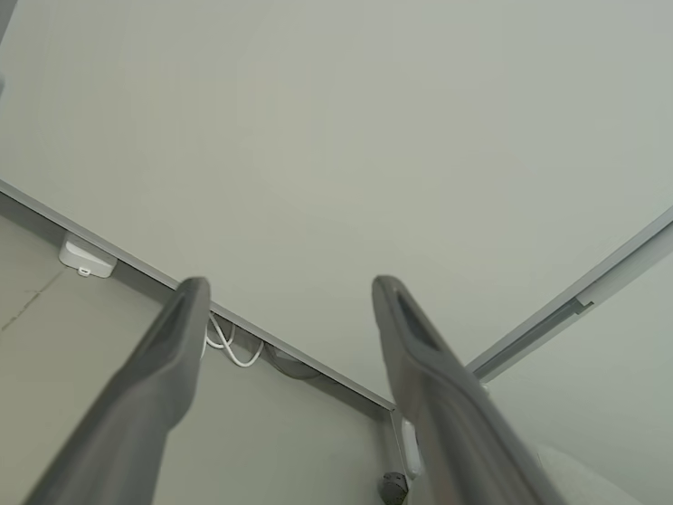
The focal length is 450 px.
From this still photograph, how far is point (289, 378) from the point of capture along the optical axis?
0.918 m

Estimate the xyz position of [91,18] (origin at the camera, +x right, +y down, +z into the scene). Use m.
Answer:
(-0.327, -0.315, 0.565)

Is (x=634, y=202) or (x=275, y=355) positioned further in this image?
(x=275, y=355)

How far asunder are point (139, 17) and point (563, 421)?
3.660 ft

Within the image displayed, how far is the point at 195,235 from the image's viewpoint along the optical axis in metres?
0.735

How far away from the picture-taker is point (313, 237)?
2.446 feet

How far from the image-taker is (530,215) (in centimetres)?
74.0

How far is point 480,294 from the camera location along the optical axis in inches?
32.20

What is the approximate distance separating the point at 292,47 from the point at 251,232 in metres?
0.292

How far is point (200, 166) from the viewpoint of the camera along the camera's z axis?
67.5cm

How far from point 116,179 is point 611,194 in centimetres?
78.9

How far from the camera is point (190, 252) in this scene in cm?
75.1

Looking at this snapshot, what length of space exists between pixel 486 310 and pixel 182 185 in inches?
23.01

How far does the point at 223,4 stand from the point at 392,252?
17.77 inches

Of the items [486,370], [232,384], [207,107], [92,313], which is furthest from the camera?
[486,370]

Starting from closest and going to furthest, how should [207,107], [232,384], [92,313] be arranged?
1. [207,107]
2. [92,313]
3. [232,384]

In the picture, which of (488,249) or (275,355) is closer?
(488,249)

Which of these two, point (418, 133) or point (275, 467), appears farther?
point (275, 467)

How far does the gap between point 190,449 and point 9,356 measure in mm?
289

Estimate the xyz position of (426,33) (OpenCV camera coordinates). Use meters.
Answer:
(0.120, -0.292, 0.598)

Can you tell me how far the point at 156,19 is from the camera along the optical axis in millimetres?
570

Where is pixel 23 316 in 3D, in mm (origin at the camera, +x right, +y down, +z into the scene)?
(-465, 95, 618)

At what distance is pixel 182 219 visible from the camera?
71.8 centimetres
